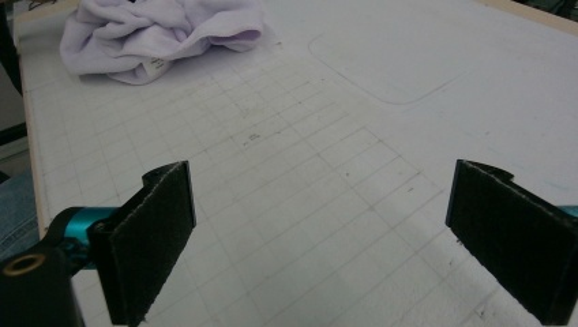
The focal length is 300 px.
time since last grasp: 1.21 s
Question: Estimate the camera's range to the spot at pixel x=217, y=158. Report lengths in cm.
Answer: 23.4 centimeters

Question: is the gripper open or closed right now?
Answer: wide open

Question: Distance of the small white label near x=151, y=64 from the lens? Report lengths in cm.
Answer: 31.2 centimeters

Question: Between the spot at pixel x=532, y=194 and the small white label near x=151, y=64, what's the distance? Report lengths in cm.
Answer: 33.4 centimeters

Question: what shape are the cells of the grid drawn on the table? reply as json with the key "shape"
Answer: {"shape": "rectangular"}

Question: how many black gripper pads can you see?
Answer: two

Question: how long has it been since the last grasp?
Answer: 1.21 s

